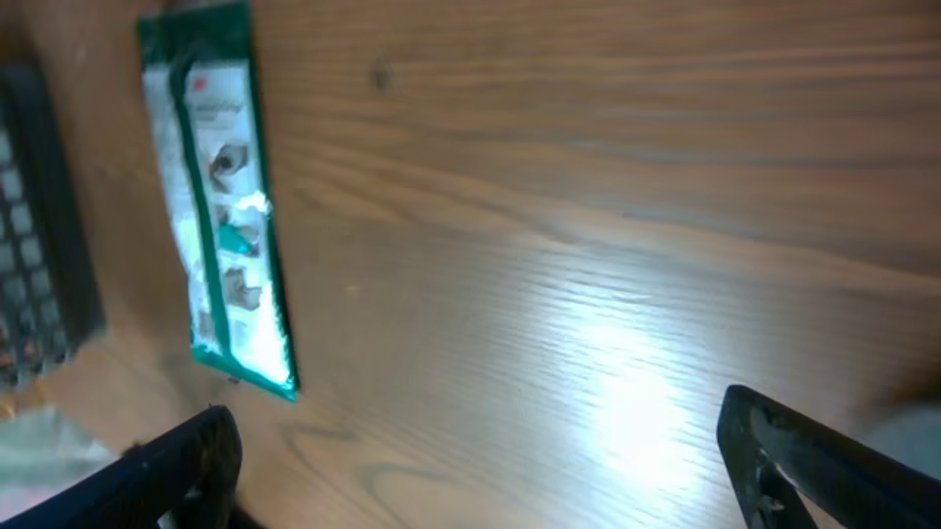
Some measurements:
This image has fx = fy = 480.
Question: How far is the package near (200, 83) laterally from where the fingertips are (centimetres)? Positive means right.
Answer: -18.7

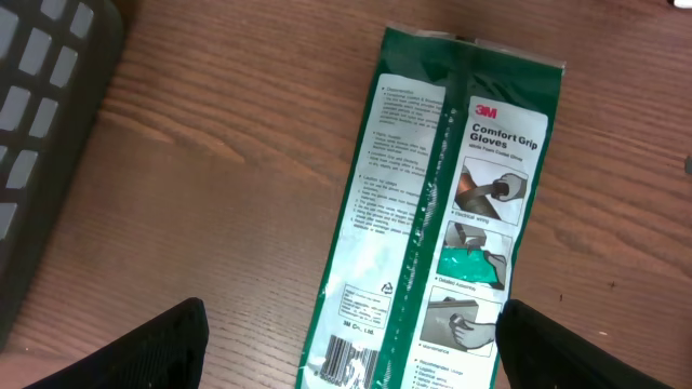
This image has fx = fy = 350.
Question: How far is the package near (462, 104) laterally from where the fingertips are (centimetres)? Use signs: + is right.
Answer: +8.3

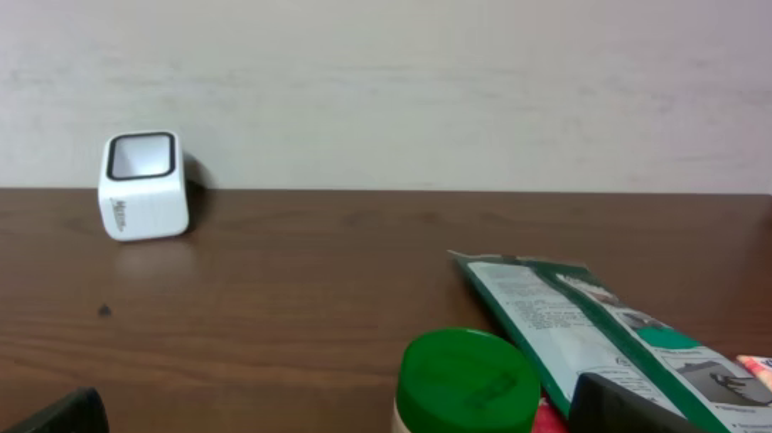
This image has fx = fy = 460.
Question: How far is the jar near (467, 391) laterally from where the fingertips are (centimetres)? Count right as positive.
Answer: +6.2

